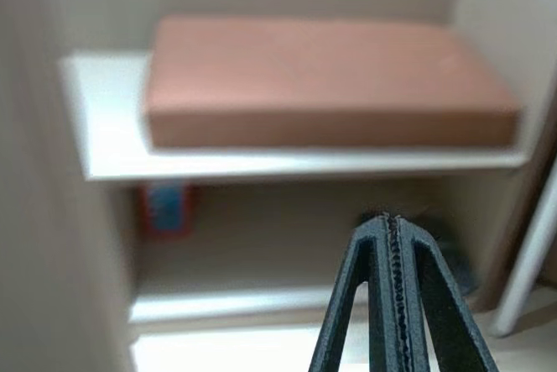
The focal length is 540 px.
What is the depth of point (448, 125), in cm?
103.1
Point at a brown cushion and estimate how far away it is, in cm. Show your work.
Pixel: (262, 81)
Edge pixels: (147, 81), (501, 81)
Size in the image = 501 - 147 = 354 px
True size ≈ 69.8 cm
Distance = focal length × true size / size in the image = 540 × 69.8 / 354 = 106.5 cm
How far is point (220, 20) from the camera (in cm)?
119.0
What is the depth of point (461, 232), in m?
1.36
